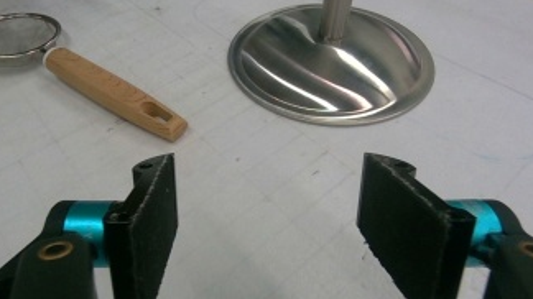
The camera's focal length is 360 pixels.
Q1. depth from camera for the wooden handle
A1. 22 centimeters

Q2. Width across the wooden handle, please.
A2. 2 centimeters

